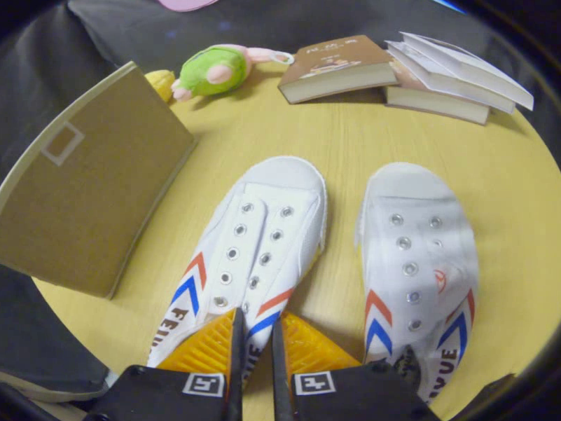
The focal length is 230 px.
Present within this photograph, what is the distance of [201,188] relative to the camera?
0.272 metres

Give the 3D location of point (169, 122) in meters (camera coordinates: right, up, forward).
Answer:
(-0.144, 0.140, 0.263)

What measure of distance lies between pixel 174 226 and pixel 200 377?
0.220 metres

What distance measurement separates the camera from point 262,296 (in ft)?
0.426

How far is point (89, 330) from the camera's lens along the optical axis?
7.29 inches

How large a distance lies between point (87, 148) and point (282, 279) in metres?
0.227

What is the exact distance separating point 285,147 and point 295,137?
0.022 meters

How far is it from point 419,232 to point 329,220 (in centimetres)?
9.2

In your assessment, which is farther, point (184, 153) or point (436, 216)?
point (184, 153)

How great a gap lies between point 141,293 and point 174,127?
0.817 ft

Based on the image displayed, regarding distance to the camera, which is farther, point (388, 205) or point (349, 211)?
point (349, 211)

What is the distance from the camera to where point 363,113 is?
0.891 ft

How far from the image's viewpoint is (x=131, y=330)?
0.596 feet

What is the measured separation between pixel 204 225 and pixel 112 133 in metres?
0.160

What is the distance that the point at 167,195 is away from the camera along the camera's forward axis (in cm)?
27.9

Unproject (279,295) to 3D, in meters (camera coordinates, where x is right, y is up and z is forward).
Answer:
(0.000, -0.058, 0.130)

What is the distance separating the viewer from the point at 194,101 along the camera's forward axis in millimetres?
418

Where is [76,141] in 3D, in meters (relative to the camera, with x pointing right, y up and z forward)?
(-0.191, 0.082, 0.145)

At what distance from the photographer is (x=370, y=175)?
0.223 metres

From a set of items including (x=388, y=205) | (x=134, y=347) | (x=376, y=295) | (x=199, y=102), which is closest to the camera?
(x=376, y=295)

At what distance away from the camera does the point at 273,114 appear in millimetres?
314

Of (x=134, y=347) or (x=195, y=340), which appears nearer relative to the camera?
(x=195, y=340)

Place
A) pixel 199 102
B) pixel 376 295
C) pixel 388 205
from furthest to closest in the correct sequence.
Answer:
pixel 199 102 > pixel 388 205 > pixel 376 295
